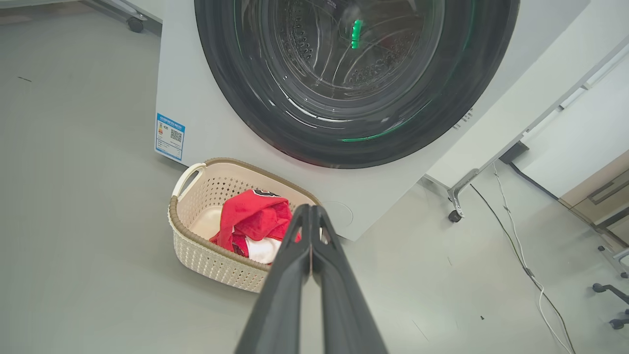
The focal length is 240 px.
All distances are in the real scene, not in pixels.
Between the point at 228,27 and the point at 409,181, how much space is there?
448 mm

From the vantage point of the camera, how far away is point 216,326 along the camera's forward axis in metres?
0.403

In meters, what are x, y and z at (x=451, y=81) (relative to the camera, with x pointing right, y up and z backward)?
(0.211, 0.166, -0.369)

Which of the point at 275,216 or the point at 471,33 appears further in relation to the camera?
the point at 275,216

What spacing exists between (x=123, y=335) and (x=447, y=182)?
126.1cm

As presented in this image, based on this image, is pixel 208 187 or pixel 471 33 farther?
pixel 208 187

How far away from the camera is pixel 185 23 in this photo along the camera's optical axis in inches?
15.05

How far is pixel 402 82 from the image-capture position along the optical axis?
0.402 m

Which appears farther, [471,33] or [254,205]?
[254,205]

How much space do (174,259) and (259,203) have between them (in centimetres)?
18.3

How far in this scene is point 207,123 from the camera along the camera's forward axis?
1.646ft

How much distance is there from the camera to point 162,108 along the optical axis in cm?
49.1

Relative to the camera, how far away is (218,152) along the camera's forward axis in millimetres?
542

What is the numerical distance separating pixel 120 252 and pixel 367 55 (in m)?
0.537

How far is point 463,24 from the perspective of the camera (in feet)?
1.070

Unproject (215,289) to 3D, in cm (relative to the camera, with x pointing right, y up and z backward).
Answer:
(-18.7, -18.9, -43.8)

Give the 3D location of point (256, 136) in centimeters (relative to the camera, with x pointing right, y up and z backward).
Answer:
(-12.8, 10.8, -51.1)

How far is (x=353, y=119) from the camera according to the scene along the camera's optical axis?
0.432m

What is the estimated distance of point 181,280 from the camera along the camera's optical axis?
41.1cm

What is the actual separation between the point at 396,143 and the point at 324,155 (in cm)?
13.4

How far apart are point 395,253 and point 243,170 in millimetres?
625
